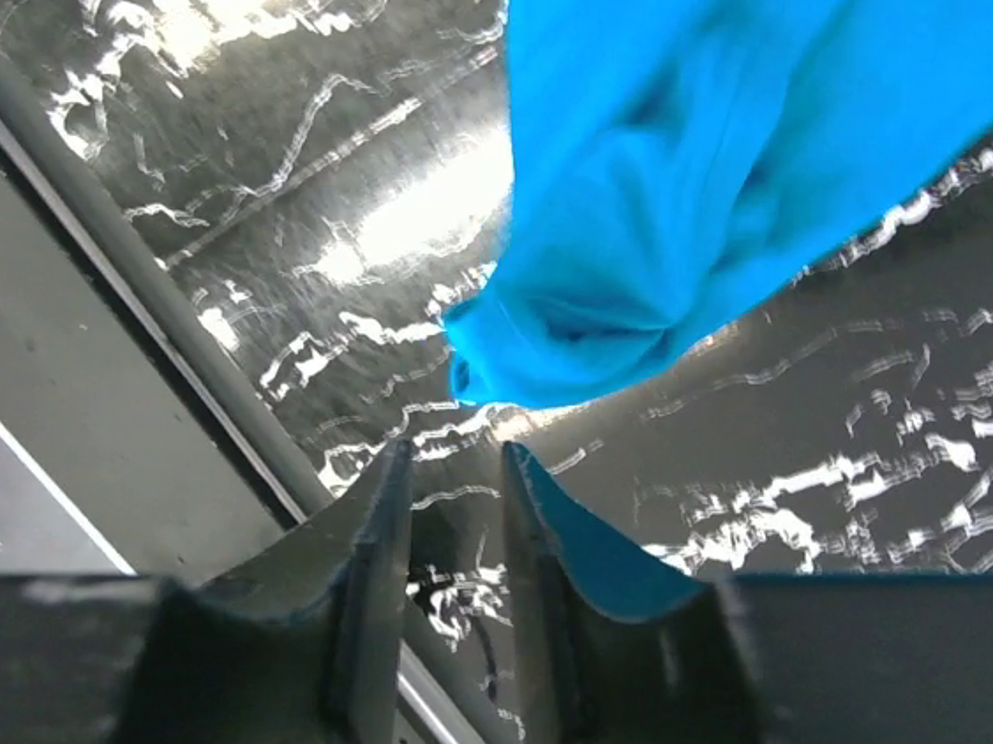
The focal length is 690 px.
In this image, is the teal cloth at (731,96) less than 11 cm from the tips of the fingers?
no
